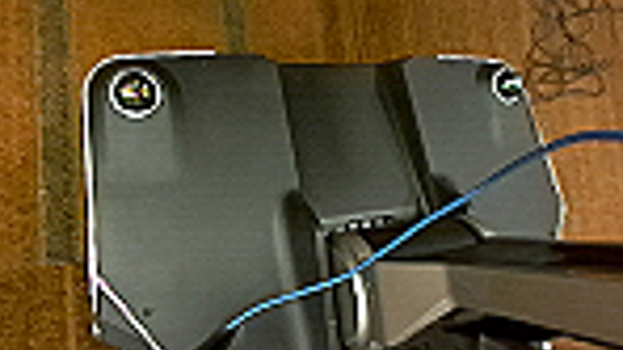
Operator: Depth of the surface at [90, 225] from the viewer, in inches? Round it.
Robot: 14 inches.
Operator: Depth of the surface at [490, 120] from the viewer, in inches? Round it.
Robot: 24 inches.
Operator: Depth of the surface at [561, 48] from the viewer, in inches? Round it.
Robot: 46 inches.
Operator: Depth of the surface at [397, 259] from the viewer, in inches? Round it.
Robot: 14 inches.
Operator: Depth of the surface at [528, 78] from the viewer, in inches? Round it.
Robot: 43 inches.
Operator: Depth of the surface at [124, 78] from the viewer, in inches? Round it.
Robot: 16 inches.
